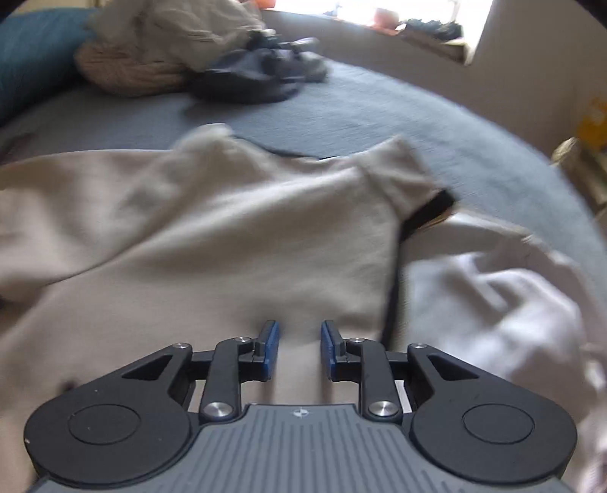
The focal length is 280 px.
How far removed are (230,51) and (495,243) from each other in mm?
479

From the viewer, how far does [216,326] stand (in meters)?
0.148

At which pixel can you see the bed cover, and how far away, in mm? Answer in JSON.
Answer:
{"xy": [379, 113], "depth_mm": 419}

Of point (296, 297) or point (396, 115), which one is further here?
point (396, 115)

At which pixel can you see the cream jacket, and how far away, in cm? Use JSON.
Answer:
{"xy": [227, 235], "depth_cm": 18.3}

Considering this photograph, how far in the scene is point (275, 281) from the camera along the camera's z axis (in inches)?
6.78

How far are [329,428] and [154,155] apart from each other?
0.842 feet

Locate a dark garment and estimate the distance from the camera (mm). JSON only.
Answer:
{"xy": [257, 76], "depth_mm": 348}

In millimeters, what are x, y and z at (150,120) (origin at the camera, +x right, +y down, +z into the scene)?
(-203, -187, 305)

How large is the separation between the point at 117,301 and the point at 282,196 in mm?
137

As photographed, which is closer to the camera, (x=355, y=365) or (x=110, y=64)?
(x=355, y=365)

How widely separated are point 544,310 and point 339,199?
0.188 meters

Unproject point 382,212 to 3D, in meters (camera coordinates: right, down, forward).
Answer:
(0.062, -0.037, 0.211)

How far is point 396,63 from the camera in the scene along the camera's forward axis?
106.0cm

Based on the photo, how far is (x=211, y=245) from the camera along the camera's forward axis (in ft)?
0.581

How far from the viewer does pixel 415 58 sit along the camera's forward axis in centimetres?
101.6

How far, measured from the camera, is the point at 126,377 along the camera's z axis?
64 millimetres

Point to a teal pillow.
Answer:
(30, 57)

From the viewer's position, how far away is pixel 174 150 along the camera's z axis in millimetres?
214

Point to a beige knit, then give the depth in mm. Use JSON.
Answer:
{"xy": [129, 72], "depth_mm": 343}

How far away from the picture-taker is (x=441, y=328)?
17.1 cm

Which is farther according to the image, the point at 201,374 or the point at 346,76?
the point at 346,76
